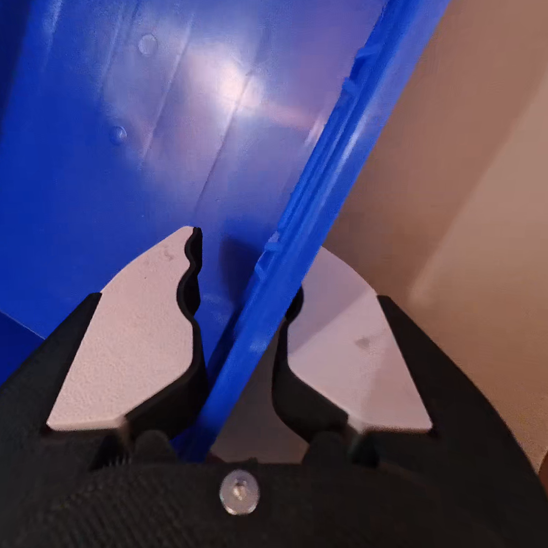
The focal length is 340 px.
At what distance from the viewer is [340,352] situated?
79 millimetres

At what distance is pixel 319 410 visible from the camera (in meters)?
0.071

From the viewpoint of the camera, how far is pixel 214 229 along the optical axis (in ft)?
0.546

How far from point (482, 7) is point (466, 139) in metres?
0.048

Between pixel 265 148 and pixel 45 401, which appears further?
pixel 265 148

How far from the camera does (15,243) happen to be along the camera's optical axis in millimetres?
187

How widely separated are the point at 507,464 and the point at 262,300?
0.052 m

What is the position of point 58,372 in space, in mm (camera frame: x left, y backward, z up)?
(46, -69, -20)

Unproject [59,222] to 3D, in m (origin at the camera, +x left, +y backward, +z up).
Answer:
(0.122, -0.180, 0.030)

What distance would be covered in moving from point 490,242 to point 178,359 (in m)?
0.139

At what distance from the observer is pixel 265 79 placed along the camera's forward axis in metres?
0.147

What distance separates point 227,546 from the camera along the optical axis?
46mm

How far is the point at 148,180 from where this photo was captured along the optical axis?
6.57 inches

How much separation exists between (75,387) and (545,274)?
0.572 ft

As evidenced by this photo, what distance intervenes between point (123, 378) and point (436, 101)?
15.1cm

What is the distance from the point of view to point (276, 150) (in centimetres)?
15.3

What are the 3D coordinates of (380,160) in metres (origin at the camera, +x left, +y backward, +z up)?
(-0.045, -0.150, 0.050)

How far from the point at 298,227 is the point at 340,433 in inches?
1.64

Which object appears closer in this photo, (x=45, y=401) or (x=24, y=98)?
(x=45, y=401)

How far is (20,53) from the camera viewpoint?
0.161m
